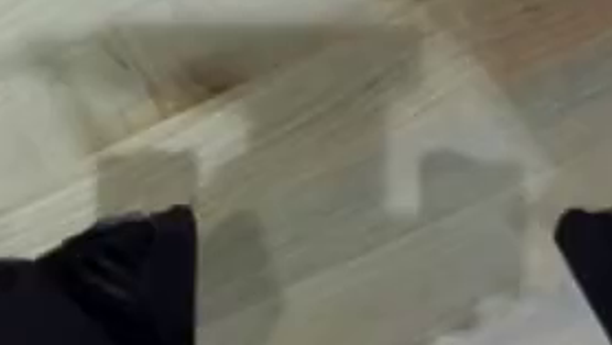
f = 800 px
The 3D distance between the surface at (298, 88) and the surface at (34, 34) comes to 11.9 cm.
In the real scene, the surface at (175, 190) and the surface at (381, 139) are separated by 9.4 cm, point to point.
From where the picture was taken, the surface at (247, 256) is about 35.7 cm away.
